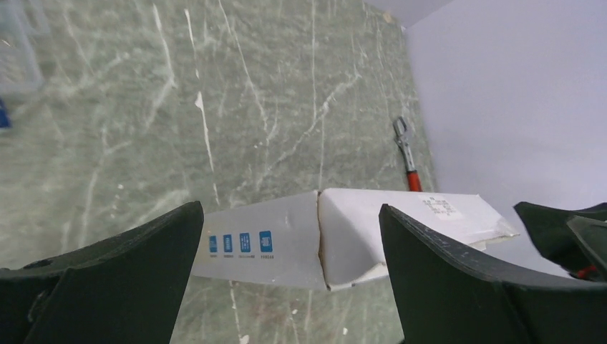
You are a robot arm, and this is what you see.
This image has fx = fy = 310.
What forward advance puts the fingertips level with the box located at (300, 240), in centimeters? Don't use digits.

One centimetre

